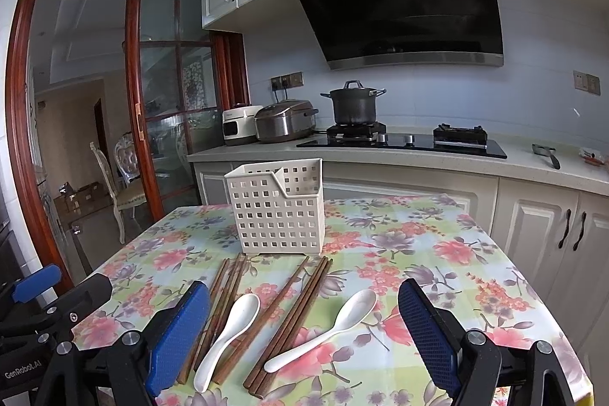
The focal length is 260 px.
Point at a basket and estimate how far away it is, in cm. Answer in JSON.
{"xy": [277, 205], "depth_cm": 41.0}
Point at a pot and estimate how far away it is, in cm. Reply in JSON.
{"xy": [353, 104], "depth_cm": 100.5}
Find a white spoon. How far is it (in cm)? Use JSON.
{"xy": [363, 301], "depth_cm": 29.8}
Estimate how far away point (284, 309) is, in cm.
32.2
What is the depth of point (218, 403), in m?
0.195
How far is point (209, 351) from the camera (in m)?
0.238
